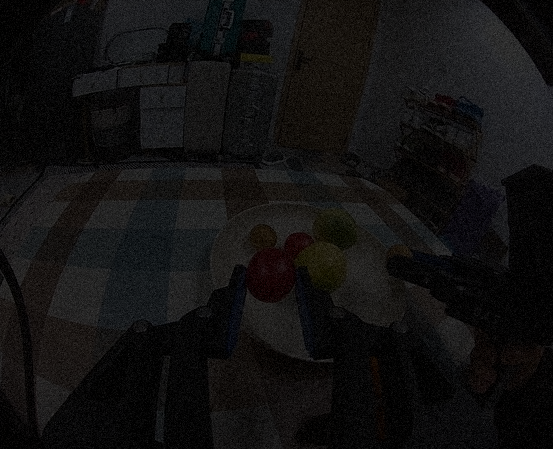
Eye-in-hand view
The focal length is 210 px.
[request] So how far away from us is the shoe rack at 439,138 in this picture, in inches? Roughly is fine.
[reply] 47 inches
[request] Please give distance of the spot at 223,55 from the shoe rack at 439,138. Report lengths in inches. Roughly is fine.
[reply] 75 inches
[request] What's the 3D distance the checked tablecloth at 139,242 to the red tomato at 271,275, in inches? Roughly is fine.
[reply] 8 inches
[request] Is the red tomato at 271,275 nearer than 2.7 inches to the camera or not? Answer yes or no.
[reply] no
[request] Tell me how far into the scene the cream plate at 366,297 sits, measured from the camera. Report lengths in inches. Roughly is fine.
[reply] 9 inches
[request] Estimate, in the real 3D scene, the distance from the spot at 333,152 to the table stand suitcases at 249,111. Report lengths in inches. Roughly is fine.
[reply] 62 inches
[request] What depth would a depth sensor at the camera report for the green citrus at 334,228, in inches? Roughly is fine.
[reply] 10 inches
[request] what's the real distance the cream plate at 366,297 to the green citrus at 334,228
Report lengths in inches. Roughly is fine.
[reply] 4 inches
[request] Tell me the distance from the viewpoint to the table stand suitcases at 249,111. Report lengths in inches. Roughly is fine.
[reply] 65 inches
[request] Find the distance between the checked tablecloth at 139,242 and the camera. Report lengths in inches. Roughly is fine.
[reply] 9 inches
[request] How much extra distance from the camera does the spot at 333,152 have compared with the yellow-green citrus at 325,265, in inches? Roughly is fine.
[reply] 102 inches
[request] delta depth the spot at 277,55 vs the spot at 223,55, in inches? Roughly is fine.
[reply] 17 inches
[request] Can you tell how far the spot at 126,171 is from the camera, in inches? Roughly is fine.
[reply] 15 inches
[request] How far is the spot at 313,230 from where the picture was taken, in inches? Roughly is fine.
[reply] 11 inches
